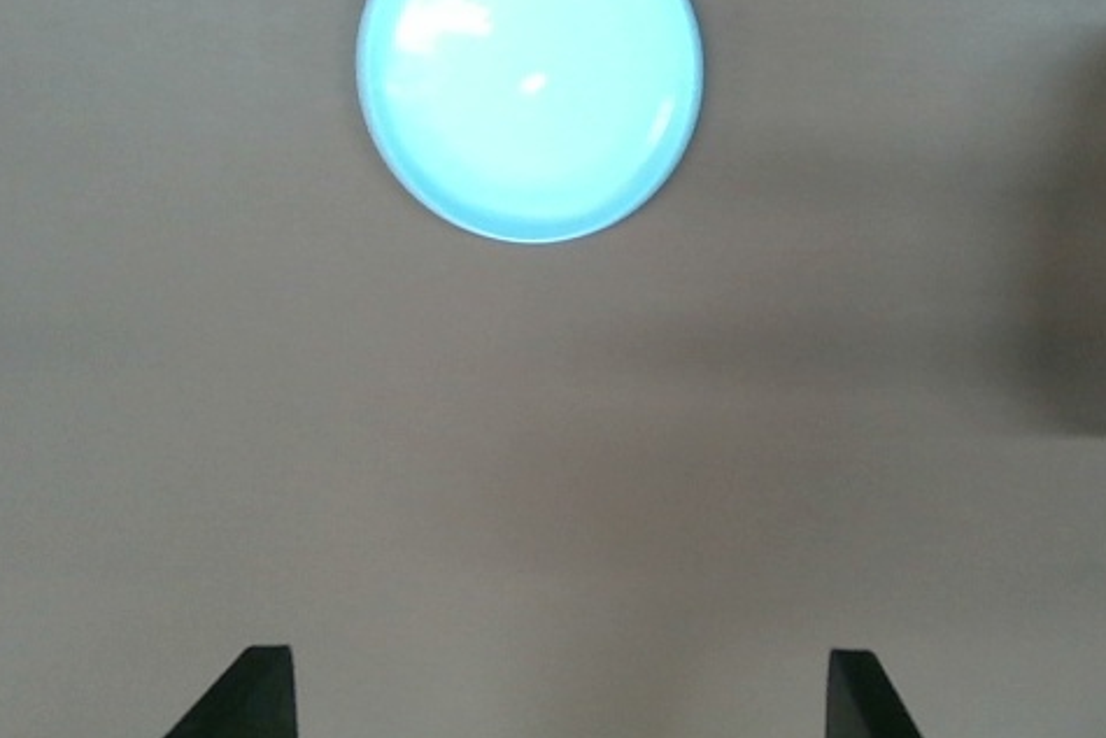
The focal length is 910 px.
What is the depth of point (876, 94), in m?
0.52
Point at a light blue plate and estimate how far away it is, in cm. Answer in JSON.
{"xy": [529, 52], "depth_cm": 50.2}
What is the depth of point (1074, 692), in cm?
65.8
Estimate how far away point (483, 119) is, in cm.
51.2
